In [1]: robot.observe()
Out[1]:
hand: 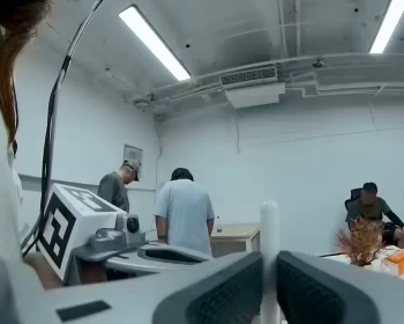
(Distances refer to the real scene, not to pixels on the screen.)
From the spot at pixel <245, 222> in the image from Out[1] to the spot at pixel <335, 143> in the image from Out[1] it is 2.08 meters.
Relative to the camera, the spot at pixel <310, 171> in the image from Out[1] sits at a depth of 2.43 meters.
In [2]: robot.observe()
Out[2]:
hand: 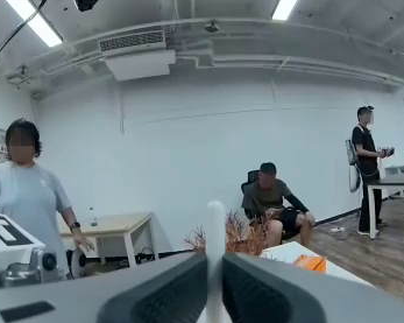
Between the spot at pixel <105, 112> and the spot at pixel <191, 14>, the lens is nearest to the spot at pixel <191, 14>.
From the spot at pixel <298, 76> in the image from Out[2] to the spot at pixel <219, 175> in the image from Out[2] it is 2.45 meters.
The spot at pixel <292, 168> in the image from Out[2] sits 2.69 meters from the camera.
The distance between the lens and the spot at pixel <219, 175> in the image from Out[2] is 2.63 meters.
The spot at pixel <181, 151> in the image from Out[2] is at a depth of 2.64 meters.
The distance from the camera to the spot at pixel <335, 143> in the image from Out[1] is 2.30 meters.
